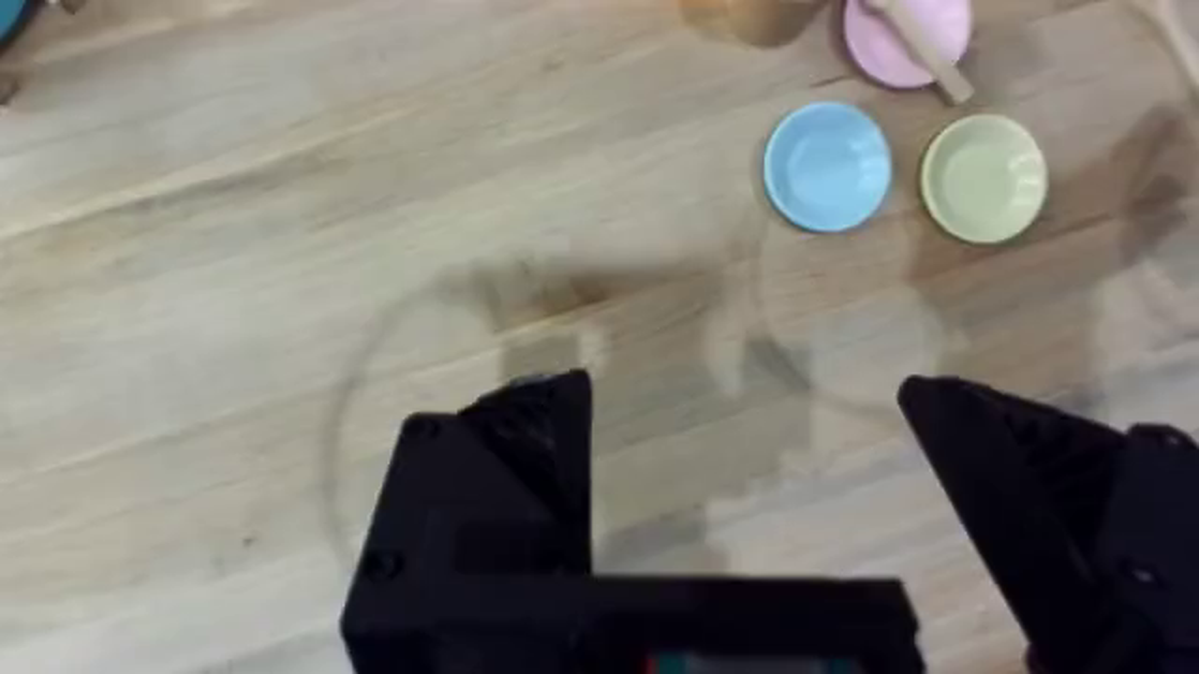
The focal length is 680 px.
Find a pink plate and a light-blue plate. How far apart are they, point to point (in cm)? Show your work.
Pink plate: at (868, 29), depth ~ 41.9 cm
Light-blue plate: at (827, 171), depth ~ 42.3 cm
Offset in the image plane ~ 9.0 cm
Depth offset = 42.3 - 41.9 = 0.4 cm
Distance = sqrt(offset in the image plane**2 + depth offset**2) = sqrt(9.0**2 + 0.4**2) = 9.0 cm
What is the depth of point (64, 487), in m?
0.400
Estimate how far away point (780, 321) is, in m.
0.427
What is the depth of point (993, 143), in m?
0.427
